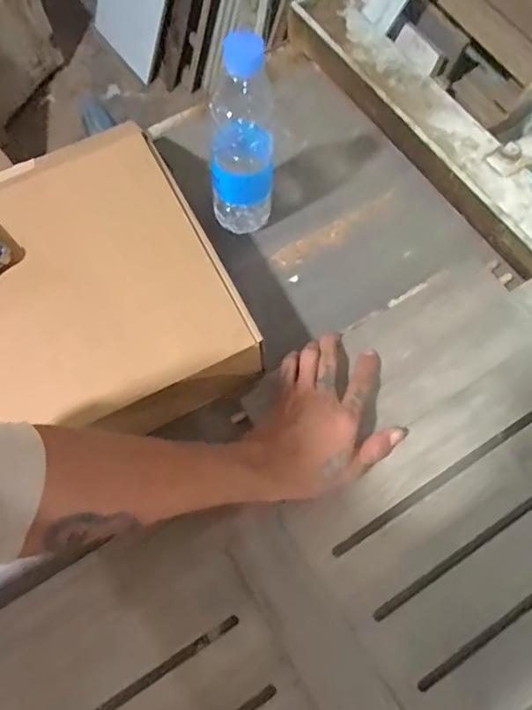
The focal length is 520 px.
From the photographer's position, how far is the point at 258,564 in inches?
17.34

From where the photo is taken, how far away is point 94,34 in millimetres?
1756

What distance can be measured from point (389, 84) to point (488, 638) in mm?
609

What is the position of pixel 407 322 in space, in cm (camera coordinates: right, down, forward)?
(14.2, -3.2, 51.9)

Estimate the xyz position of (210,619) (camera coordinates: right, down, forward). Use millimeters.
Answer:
(-46, 220, 429)

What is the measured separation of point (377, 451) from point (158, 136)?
0.473 metres

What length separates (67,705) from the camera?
1.344 ft

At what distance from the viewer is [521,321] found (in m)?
0.516

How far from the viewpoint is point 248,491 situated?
0.409 m

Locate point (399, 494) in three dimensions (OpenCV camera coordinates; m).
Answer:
(0.119, 0.125, 0.462)

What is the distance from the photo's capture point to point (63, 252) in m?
0.469

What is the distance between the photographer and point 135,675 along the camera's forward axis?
416mm

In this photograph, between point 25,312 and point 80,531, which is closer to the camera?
point 80,531

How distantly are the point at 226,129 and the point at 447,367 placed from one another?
302mm

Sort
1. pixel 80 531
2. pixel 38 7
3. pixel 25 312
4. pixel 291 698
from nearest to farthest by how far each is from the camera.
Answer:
1. pixel 80 531
2. pixel 291 698
3. pixel 25 312
4. pixel 38 7

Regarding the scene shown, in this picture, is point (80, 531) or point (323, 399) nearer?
point (80, 531)

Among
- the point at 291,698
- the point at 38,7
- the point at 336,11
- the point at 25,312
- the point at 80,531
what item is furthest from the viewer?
the point at 38,7

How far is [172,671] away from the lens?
416mm

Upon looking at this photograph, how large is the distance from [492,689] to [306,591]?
0.528ft

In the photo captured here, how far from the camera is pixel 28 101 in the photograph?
1.735 metres

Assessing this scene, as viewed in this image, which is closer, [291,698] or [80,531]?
[80,531]

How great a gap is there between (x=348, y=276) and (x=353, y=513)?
0.818 ft

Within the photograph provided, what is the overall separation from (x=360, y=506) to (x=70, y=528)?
0.818ft
